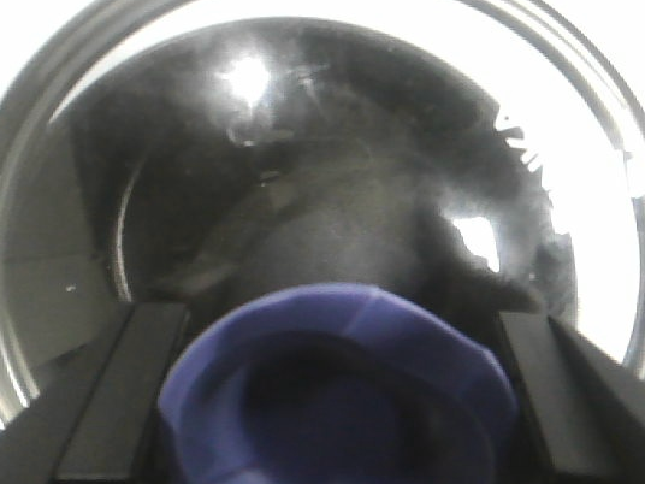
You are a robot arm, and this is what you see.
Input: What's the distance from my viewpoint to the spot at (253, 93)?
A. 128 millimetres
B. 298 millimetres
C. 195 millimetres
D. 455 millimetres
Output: C
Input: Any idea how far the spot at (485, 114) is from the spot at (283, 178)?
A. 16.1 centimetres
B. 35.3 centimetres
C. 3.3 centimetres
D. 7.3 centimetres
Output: D
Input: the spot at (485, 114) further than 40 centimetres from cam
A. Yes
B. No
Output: B
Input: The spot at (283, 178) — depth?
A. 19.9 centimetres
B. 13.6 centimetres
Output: A
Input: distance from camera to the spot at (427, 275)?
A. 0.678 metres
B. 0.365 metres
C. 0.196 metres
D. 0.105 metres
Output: C
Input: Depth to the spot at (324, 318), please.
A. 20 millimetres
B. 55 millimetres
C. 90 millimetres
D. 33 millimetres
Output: C
